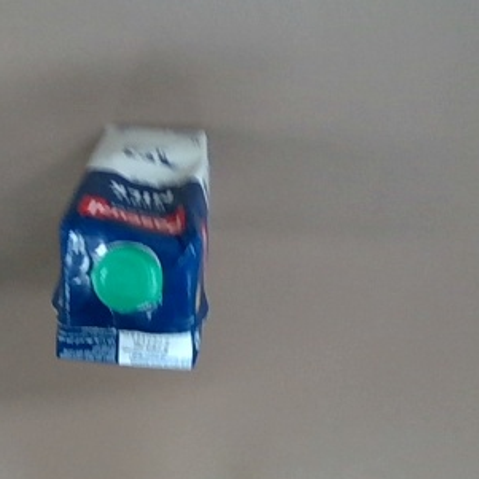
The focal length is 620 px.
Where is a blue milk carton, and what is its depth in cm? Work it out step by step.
Position in the image: (131, 299)
Opposite edges: (61, 242), (205, 251)
Size in the image = √((205 − 61)² + (251 − 242)²) = 144 px
True size ≈ 7.1 cm
Depth = focal length × true size / size in the image = 620 × 7.1 / 144 = 30.6 cm
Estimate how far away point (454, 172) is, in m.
0.474
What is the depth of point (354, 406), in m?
0.572
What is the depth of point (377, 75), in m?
0.443
